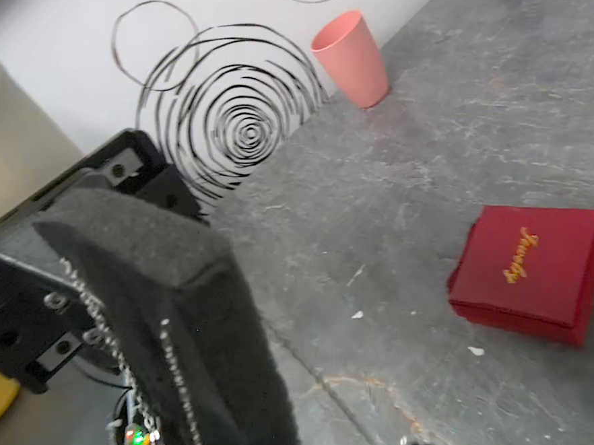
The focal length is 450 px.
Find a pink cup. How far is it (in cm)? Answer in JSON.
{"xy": [344, 48], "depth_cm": 56.1}
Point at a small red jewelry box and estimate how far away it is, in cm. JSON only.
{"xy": [524, 281], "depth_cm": 30.4}
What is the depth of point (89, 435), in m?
0.53
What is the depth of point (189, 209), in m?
0.22
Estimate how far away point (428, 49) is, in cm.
64.3
